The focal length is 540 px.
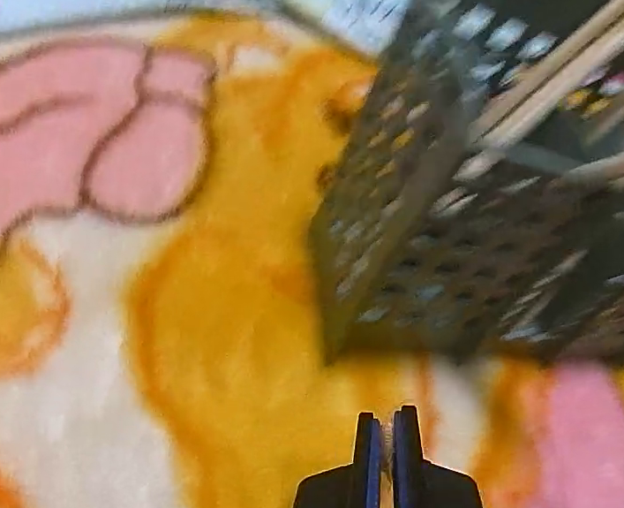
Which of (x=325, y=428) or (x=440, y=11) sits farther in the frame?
(x=325, y=428)

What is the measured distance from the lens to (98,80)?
263 mm

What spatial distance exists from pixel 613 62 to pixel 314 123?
0.158 metres

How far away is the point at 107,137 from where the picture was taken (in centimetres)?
24.0

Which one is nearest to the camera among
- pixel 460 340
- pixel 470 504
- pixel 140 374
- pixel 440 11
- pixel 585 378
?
pixel 470 504

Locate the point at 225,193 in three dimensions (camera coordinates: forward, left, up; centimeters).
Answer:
(24.0, 3.9, 2.7)

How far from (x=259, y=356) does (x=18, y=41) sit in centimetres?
23.3

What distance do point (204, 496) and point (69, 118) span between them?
7.23 inches

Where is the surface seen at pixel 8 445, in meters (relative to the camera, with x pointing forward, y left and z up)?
(0.147, 0.099, -0.058)

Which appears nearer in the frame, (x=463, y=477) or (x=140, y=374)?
(x=463, y=477)

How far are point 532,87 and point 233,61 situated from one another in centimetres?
18.7

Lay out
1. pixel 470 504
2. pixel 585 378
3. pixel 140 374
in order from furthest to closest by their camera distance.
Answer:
pixel 585 378 → pixel 140 374 → pixel 470 504

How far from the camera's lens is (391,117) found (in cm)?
17.0

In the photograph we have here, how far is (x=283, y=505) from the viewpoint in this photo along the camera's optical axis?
16.3 centimetres

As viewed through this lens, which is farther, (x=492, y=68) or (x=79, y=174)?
(x=79, y=174)

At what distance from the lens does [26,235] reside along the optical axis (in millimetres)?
196

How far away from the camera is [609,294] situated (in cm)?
19.6

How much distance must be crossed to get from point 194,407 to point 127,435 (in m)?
0.025

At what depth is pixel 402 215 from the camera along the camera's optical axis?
0.508 feet

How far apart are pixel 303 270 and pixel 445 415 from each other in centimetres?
8.3

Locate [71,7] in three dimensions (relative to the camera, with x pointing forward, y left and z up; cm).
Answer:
(28.9, 15.2, 15.3)

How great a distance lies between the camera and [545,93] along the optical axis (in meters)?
0.175

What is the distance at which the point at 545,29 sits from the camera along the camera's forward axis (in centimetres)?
17.7
